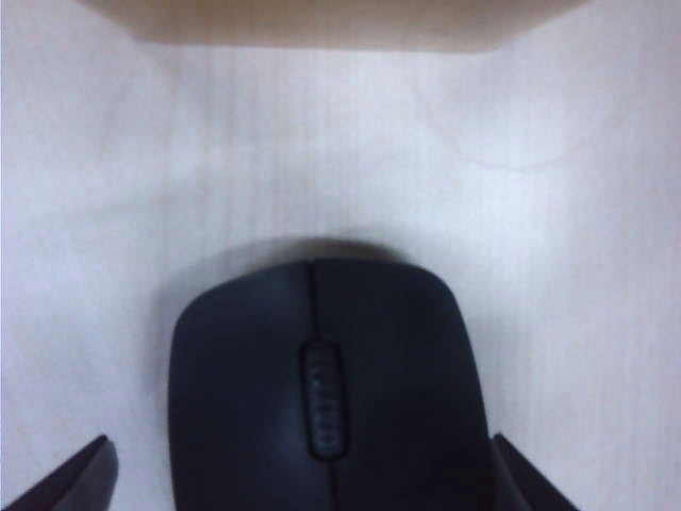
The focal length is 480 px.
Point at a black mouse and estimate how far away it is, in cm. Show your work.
Pixel: (311, 428)
Edges: (169, 385), (478, 385)
Apparent size = 478 − 169 = 309 px
Physical size ≈ 6.1 cm
Depth = focal length × physical size ÷ apparent size = 480 × 6.1 ÷ 309 = 9.5 cm
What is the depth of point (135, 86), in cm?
10.0
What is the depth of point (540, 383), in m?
0.122
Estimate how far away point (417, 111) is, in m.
0.106
